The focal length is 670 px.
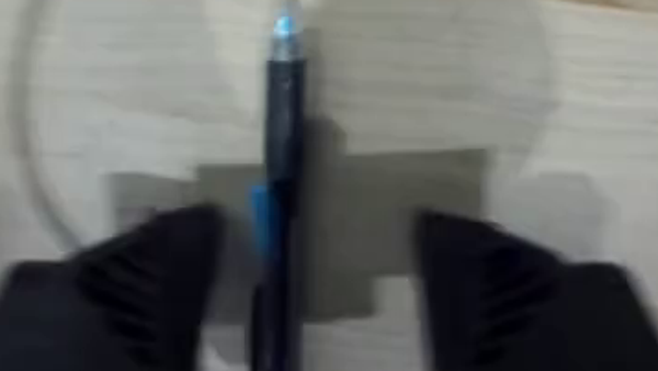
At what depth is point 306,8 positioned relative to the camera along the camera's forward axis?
18.5 cm

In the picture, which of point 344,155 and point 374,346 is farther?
point 374,346

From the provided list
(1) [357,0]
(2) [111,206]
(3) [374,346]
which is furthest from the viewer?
(3) [374,346]

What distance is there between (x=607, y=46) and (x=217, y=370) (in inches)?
6.28

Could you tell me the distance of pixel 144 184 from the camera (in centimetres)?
20.2

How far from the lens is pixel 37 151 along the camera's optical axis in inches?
7.78

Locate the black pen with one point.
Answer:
[280, 204]

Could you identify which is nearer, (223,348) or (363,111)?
(363,111)

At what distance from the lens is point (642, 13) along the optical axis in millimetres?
187

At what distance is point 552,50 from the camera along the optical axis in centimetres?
19.1

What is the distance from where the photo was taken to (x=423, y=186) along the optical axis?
8.05 inches

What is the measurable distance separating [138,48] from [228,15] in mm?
27

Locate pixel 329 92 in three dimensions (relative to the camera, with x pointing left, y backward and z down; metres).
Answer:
(0.000, -0.193, -0.027)

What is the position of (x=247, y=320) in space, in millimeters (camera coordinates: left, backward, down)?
(27, -224, 45)

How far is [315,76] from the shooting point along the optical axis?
0.629ft

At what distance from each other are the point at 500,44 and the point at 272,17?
0.211 feet

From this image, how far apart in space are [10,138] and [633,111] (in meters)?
0.183

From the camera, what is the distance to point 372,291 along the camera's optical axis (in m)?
0.217
